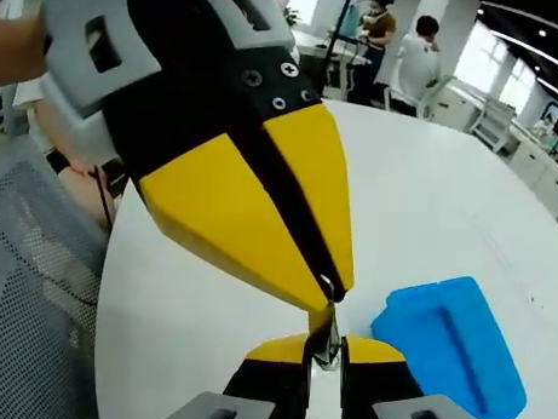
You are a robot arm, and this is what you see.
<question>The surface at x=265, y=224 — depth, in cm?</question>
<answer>around 5.1 centimeters</answer>
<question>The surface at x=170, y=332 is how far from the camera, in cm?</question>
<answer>around 19.0 centimeters</answer>
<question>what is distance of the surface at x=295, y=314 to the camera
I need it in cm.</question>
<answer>around 22.3 centimeters</answer>
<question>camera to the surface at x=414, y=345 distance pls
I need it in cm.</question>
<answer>around 20.2 centimeters</answer>
